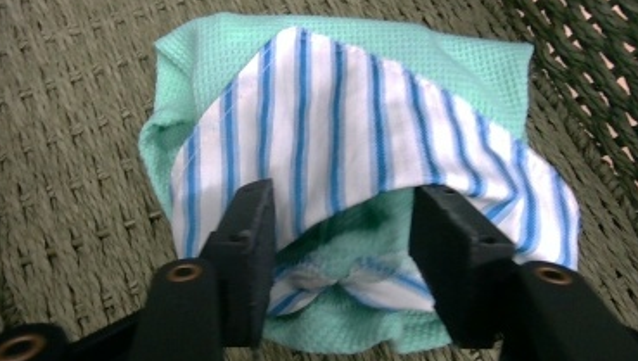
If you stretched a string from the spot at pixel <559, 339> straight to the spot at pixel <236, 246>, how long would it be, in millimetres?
Just about 55 mm.
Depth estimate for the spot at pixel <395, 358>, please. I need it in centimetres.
It's 14.8 cm away.
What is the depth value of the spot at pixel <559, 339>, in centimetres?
It's roughly 5.3 cm from the lens.
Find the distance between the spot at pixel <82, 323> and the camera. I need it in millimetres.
Roughly 143 mm from the viewpoint.
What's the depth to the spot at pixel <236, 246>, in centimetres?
Estimated at 7.2 cm.
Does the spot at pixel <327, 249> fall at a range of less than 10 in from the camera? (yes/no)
Yes
